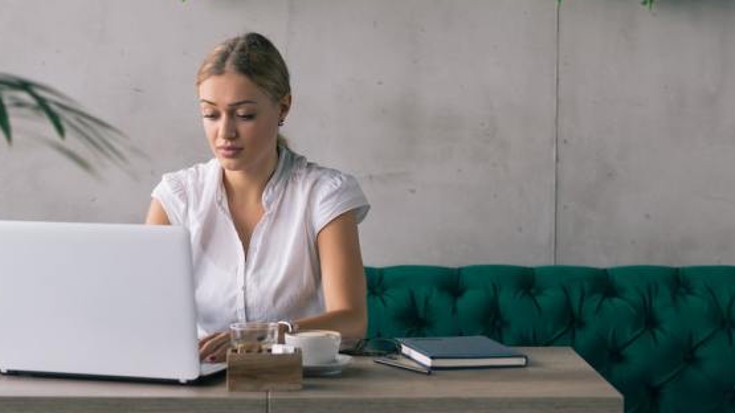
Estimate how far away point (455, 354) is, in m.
2.27
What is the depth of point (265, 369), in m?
2.06
